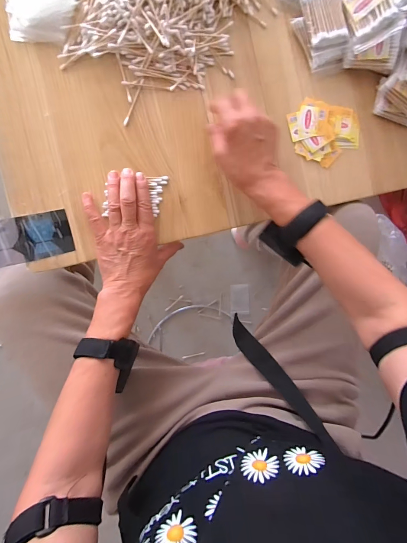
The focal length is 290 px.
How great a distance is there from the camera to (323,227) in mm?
326

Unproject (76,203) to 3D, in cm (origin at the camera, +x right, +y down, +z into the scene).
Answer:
(-17.8, -9.6, 41.2)

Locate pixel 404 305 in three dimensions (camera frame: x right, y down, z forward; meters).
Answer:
(0.198, 0.032, 0.282)

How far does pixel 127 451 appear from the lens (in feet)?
1.342

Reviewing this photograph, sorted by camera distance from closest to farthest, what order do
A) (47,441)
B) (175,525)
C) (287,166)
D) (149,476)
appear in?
1. (175,525)
2. (47,441)
3. (149,476)
4. (287,166)

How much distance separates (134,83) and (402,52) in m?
0.397

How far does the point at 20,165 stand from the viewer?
397 mm

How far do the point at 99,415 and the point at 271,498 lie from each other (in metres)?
0.194

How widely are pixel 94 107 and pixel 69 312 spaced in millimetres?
299

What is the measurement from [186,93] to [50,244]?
0.954 ft

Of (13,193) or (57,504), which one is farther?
(13,193)

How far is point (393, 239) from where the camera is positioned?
2.705 feet

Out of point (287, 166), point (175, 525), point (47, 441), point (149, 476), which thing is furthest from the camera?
point (287, 166)

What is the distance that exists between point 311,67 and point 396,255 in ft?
2.046

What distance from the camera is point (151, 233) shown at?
410 mm

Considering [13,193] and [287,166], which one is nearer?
[13,193]

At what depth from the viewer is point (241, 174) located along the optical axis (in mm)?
358

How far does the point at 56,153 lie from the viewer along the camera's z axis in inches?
15.86

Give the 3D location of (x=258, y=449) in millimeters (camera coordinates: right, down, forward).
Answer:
(55, 175, 295)

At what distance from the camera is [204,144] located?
16.80 inches

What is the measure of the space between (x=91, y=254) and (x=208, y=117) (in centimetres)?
26.3

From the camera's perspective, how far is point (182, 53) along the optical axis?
15.41 inches

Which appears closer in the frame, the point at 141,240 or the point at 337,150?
the point at 141,240
